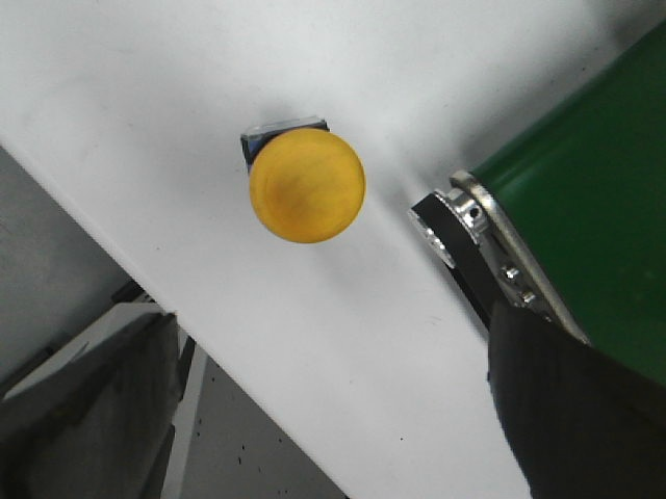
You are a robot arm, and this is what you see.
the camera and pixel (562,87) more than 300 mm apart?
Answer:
no
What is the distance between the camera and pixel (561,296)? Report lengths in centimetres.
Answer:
19.7 cm
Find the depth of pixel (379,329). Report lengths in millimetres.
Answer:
271 mm
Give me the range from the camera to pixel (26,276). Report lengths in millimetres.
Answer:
935 mm
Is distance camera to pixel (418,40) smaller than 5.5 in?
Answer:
no
